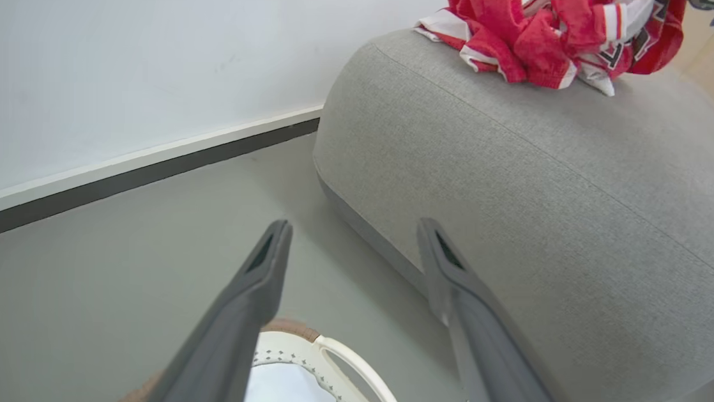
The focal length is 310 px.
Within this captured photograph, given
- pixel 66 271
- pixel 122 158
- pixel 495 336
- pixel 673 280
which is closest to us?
pixel 495 336

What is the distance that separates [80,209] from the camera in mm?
471

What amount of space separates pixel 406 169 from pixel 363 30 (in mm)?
464

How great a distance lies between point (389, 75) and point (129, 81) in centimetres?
36.4

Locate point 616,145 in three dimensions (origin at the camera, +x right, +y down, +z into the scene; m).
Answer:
(0.267, -0.057, 0.318)

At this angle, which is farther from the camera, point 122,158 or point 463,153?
point 122,158

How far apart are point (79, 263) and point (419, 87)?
52.4cm

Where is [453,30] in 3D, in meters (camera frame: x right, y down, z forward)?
(0.121, -0.214, 0.391)

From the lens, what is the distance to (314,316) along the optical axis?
46.4cm

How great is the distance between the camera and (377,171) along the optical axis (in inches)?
16.71

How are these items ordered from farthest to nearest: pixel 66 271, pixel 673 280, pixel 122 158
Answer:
pixel 122 158, pixel 66 271, pixel 673 280

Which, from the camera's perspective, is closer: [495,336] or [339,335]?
[495,336]

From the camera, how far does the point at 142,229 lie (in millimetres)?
482

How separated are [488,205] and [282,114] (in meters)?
0.499

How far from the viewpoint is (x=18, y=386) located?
1.002 feet

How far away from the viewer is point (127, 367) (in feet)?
1.153

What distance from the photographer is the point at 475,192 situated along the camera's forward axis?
13.57 inches

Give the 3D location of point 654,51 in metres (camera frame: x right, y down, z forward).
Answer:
(0.338, -0.170, 0.344)

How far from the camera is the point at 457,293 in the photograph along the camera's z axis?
75 mm

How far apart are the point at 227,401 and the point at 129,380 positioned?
411 mm

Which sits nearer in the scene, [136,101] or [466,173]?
[466,173]

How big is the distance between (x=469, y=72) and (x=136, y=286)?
523 millimetres

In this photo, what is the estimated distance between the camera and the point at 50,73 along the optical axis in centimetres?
35.1
